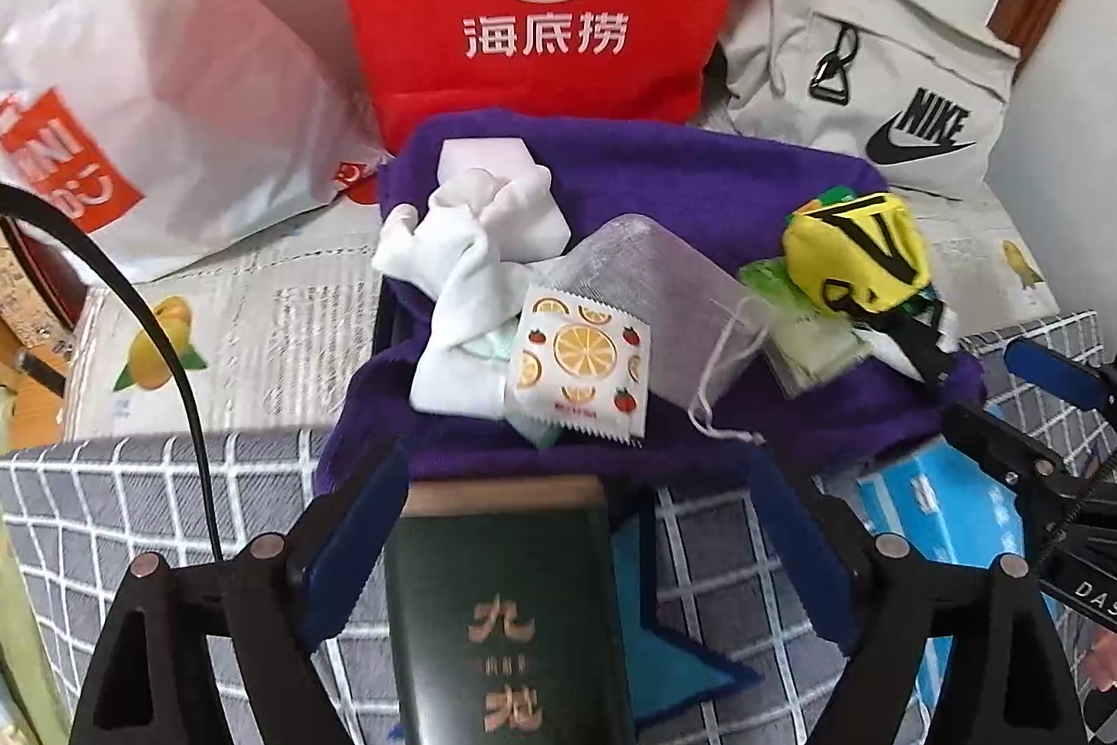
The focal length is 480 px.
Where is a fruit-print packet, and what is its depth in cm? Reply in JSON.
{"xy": [580, 354], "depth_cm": 21.2}
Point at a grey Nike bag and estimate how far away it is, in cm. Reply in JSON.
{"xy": [837, 56], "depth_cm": 27.4}
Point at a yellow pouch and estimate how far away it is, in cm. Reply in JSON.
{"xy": [859, 255], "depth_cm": 24.2}
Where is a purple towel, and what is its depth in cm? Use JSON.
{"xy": [728, 194], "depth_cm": 31.4}
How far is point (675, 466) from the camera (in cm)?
18.8
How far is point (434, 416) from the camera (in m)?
0.202
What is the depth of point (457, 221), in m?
0.192
